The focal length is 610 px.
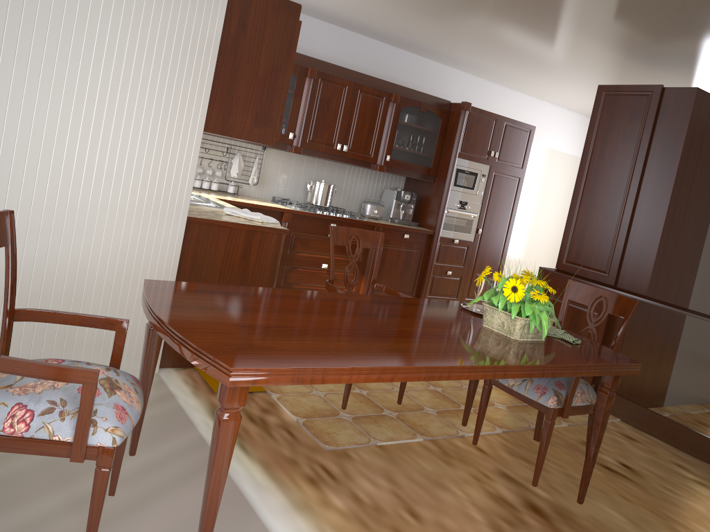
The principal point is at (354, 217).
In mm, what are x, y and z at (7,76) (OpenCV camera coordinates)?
(-1184, -480, 2092)

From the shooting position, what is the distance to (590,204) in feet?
14.6

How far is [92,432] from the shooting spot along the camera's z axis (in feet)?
4.46

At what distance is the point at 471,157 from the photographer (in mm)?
5834

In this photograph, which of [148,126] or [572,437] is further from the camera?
[572,437]

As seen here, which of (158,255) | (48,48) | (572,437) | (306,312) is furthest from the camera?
(572,437)

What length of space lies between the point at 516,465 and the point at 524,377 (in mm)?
1347

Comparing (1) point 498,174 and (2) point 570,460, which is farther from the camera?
(1) point 498,174

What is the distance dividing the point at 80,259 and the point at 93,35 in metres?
0.90

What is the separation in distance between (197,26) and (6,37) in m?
0.96

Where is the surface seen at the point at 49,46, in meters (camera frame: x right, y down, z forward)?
(-1.10, -0.62, 2.21)

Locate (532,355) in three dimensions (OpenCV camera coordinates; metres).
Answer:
(0.57, 0.44, 1.97)

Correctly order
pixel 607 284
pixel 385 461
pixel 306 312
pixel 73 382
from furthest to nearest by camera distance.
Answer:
pixel 607 284 > pixel 385 461 > pixel 306 312 > pixel 73 382

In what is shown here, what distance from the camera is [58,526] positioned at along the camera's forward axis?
1.85 meters

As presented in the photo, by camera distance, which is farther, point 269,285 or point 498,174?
point 498,174

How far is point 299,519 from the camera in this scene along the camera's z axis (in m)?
2.14

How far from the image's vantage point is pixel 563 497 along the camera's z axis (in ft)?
8.89

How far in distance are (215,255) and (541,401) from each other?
5.94 ft

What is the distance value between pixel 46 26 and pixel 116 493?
1.64 meters

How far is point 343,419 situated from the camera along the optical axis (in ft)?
9.96

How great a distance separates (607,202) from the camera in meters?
4.34

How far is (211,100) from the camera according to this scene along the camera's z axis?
3.14 metres

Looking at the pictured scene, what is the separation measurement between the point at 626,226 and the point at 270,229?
2457 mm
